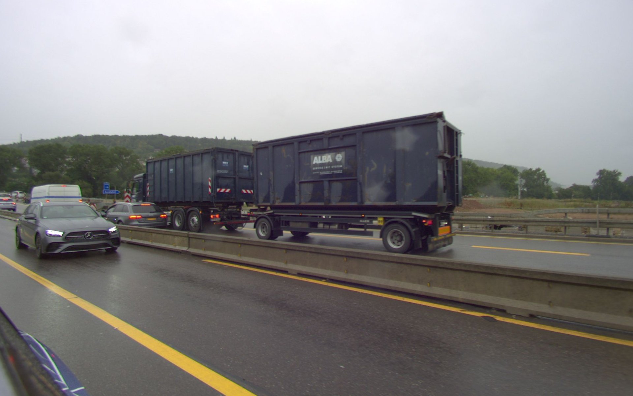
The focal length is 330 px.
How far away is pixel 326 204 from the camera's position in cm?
1078

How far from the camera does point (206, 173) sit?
14.8m

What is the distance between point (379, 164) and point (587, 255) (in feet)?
19.0

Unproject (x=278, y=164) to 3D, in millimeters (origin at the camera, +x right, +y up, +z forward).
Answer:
(-1197, 1153, 11908)

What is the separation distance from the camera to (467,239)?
7994 mm

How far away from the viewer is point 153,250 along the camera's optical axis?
399 inches

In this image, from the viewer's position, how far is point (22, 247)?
10.9 meters

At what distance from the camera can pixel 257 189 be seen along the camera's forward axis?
50.6ft

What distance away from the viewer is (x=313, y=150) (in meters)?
11.0

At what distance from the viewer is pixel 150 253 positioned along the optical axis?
1053 cm

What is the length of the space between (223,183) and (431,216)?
350 inches

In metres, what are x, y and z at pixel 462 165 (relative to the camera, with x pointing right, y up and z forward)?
(3.73, 0.75, 8.12)

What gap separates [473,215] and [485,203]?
6.24 ft

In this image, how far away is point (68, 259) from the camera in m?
8.64

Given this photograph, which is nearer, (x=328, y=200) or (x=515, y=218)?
(x=328, y=200)

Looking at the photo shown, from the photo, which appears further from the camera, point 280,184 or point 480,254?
point 280,184

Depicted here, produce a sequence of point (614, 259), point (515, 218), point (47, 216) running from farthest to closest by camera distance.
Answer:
point (515, 218) → point (47, 216) → point (614, 259)

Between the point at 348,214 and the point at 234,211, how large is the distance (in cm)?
638

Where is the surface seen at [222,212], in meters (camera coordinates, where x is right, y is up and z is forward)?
(-3.87, -0.65, 14.20)

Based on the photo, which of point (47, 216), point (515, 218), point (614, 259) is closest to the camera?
point (614, 259)

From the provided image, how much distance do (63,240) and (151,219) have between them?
13.2ft

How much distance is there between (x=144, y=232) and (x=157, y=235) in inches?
39.2

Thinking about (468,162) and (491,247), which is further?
(491,247)
